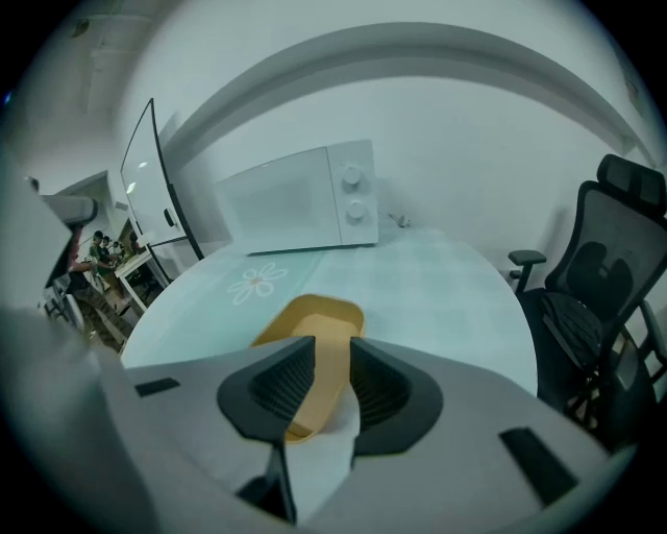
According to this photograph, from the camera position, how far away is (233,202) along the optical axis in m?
0.388

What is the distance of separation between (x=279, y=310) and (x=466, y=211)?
79.8 centimetres

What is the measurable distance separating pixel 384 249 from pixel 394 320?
0.215m

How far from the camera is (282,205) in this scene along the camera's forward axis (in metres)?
0.373

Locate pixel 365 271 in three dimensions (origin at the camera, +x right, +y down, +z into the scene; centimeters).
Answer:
(6.7, 1.5, 32.5)

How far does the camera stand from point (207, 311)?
291 millimetres

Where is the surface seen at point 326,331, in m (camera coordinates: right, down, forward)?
(-0.010, 0.096, 0.218)

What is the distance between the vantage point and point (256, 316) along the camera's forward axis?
0.265m

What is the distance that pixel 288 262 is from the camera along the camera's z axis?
41.5cm

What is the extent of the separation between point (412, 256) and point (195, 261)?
78.55 inches

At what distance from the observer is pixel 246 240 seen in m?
0.454

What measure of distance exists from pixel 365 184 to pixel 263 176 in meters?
0.245

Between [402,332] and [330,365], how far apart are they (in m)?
0.106

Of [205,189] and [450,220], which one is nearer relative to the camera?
[450,220]

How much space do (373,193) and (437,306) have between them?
255 mm

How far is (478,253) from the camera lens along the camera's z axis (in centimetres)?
29.7

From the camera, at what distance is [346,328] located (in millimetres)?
214

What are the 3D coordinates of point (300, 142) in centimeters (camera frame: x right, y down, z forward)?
(-14.9, -55.5, 60.0)

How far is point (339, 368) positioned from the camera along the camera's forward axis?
0.171m

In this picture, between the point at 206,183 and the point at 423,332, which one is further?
the point at 206,183

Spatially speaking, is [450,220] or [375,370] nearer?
[375,370]

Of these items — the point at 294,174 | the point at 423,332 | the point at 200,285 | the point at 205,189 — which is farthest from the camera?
the point at 205,189

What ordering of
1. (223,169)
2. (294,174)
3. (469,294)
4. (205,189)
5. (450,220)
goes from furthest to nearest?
(205,189), (223,169), (450,220), (294,174), (469,294)
